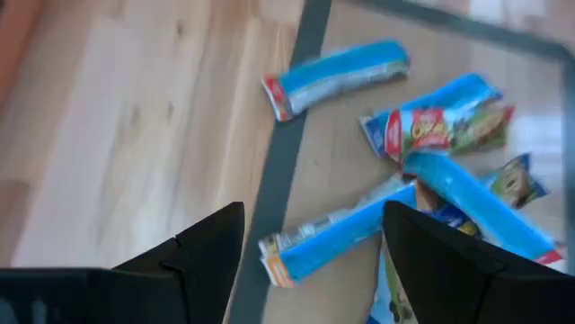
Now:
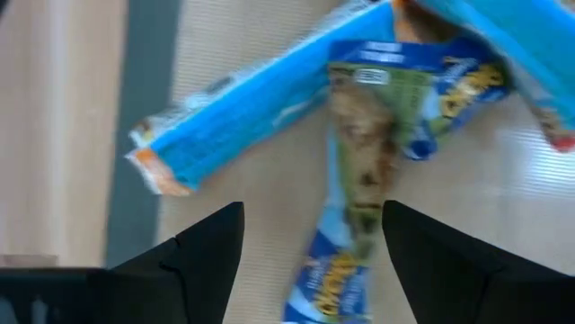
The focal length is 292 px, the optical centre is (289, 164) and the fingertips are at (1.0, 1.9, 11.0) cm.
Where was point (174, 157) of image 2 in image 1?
[292, 263]
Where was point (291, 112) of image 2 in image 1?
[360, 239]
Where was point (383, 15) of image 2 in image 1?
[410, 192]
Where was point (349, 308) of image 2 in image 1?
out of view
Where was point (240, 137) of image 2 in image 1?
[331, 252]
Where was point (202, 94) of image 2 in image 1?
[312, 226]
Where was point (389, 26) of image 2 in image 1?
[414, 197]
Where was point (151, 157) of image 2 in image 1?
[277, 262]
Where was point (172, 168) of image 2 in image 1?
[290, 270]
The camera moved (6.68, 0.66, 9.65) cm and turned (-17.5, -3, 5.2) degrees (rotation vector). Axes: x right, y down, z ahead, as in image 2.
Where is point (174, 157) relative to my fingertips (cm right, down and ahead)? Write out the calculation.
In image 1: (292, 263)
Lens distortion: small
Without the rotation = (292, 263) rotated by (17.5, 3, -5.2) degrees = (311, 169)
Parallax in x = 311 − 174 = 137 px
Pixels from centre = 311 − 289 = 22 px
Depth = (focal length × move right − pixels from centre × move ahead) / parallax = (292 × 6.68 − 22 × 9.65) / 137 = (1950.56 − 212.3) / 137 = 1738.26 / 137 = 12.7 cm
Right of the camera = (x − centre x) × depth / focal length = (174 − 289) × 12.7 / 292 = -5.0 cm
Down from the camera = (y − centre y) × depth / focal length = (157 − 164) × 12.7 / 292 = -0.3 cm
From the fingertips = (right, down, depth) − fingertips = (-5.0, -0.3, 12.7) − (1.0, 1.9, 11.0) = (-6.0, -2.2, 1.7) cm
Between the fingers? no
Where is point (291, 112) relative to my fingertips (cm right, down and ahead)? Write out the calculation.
In image 1: (360, 239)
Lens distortion: small
Without the rotation = (360, 239) rotated by (17.5, 3, -5.2) degrees = (377, 141)
Parallax in x = 377 − 291 = 86 px
Pixels from centre = 377 − 289 = 88 px
Depth = (focal length × move right − pixels from centre × move ahead) / parallax = (292 × 6.68 − 88 × 9.65) / 86 = (1950.56 − 849.2) / 86 = 1101.36 / 86 = 12.8 cm
Right of the camera = (x − centre x) × depth / focal length = (291 − 289) × 12.8 / 292 = 0.1 cm
Down from the camera = (y − centre y) × depth / focal length = (112 − 164) × 12.8 / 292 = -2.3 cm
From the fingertips = (right, down, depth) − fingertips = (0.1, -2.3, 12.8) − (1.0, 1.9, 11.0) = (-0.9, -4.2, 1.8) cm
Between the fingers? no
